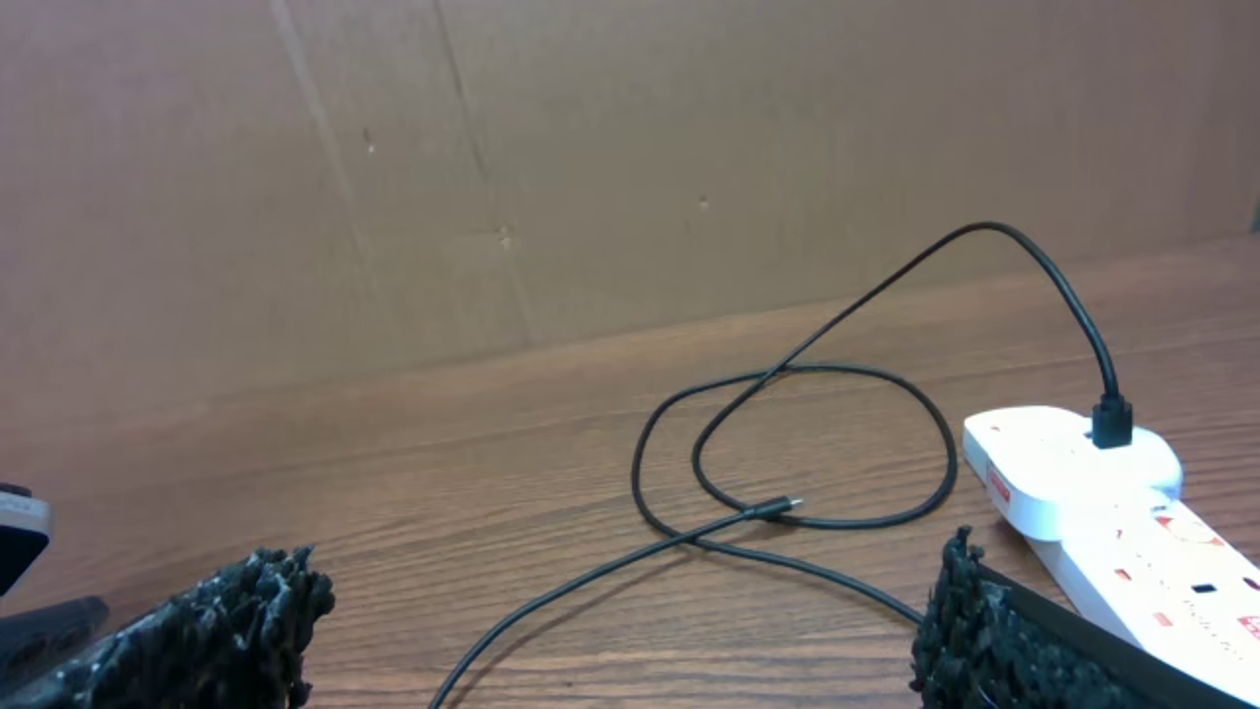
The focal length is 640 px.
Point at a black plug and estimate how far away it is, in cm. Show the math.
Pixel: (1113, 410)
Edges: (1112, 394), (1112, 448)
Size in the image = 448 - 394 = 54 px
Physical size ~ 2.4 cm
Depth = focal length * physical size / size in the image = 640 * 2.4 / 54 = 28.4 cm
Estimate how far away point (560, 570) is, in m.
0.36
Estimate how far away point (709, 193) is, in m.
0.58
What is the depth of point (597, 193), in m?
0.59
